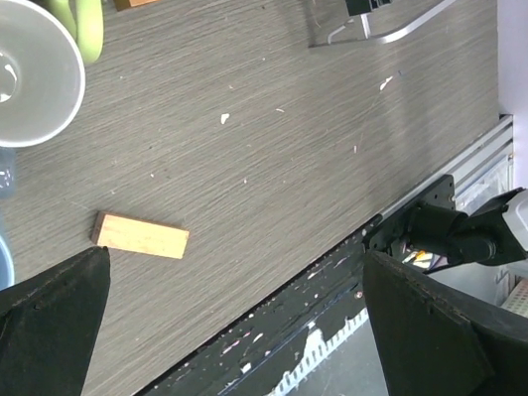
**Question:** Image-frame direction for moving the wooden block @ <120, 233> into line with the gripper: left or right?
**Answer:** right

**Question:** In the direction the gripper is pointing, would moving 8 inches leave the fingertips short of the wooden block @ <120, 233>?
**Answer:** no

